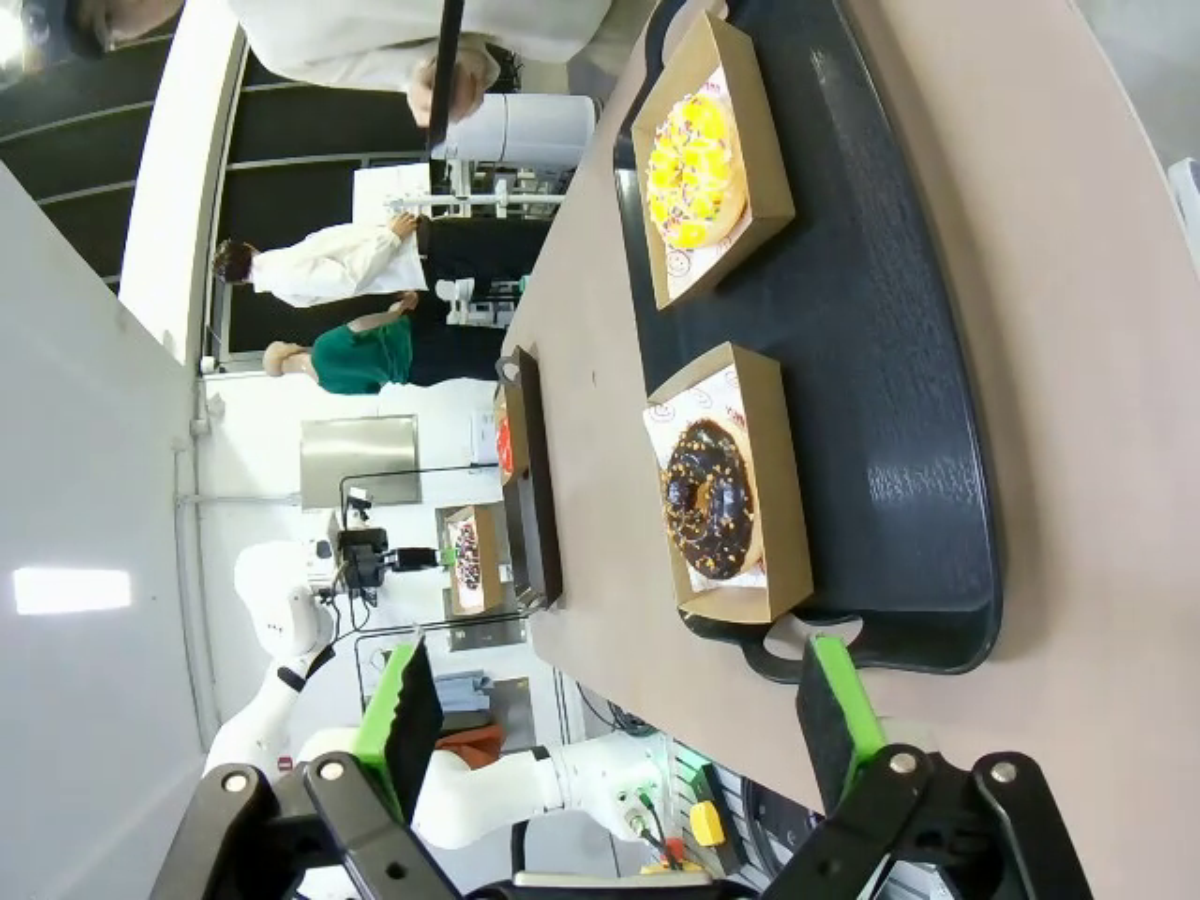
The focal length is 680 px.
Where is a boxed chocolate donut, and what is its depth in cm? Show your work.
Pixel: (719, 430)
Opposite edges: (704, 355), (752, 622)
Apparent size = √((752 - 704)² + (622 - 355)²) = 271 px
Real size ≈ 14.6 cm
Depth = focal length × real size / apparent size = 680 × 14.6 / 271 = 36.6 cm
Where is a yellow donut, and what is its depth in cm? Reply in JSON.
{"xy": [694, 169], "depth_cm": 35.5}
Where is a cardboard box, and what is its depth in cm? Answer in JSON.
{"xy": [709, 45], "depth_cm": 32.9}
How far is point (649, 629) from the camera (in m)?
0.594
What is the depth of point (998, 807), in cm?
7.6
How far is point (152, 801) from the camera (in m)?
2.461
